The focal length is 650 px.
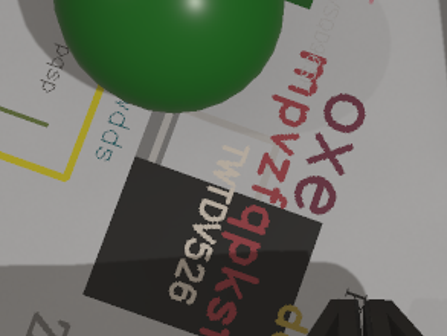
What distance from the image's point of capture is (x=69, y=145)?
138 mm

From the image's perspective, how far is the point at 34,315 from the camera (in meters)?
0.136

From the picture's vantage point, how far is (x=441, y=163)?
0.131 metres

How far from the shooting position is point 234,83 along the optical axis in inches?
4.38

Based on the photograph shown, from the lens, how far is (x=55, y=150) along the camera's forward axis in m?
0.138

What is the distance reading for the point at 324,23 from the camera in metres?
0.135

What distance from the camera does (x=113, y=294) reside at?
0.135 meters

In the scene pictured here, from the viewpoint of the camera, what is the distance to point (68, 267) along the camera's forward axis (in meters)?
0.136

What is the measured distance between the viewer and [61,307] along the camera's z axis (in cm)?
13.6
